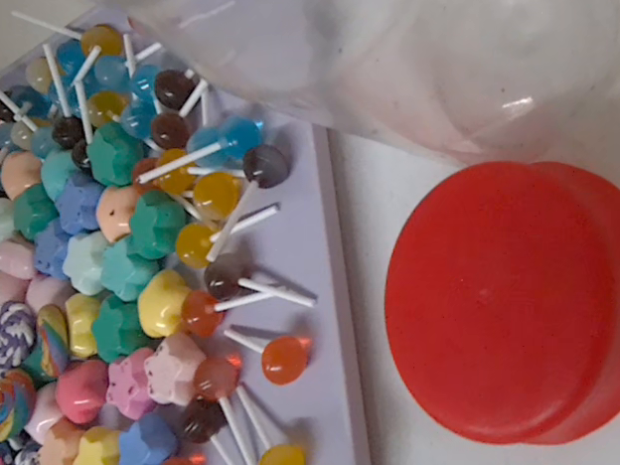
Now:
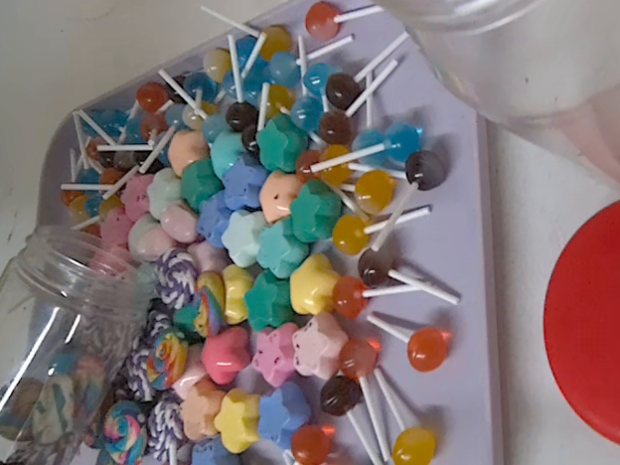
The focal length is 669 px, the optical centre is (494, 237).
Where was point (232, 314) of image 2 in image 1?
[80, 349]
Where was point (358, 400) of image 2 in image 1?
[221, 423]
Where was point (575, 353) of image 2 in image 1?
[417, 347]
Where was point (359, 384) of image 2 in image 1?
[220, 405]
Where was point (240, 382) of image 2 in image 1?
[103, 418]
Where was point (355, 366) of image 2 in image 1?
[212, 387]
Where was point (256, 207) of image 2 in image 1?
[94, 228]
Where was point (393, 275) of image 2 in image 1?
[245, 284]
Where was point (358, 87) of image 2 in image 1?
[190, 84]
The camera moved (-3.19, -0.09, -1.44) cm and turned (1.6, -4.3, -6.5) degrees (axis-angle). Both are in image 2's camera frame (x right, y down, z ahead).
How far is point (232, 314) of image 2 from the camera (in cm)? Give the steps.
Match in image 1: (80, 349)
Lens distortion: small, but non-square pixels can throw off triangulation
Depth ~ 28.0 cm
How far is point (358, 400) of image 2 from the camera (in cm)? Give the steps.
Match in image 1: (221, 423)
Lens distortion: small, but non-square pixels can throw off triangulation
Depth ~ 25.2 cm
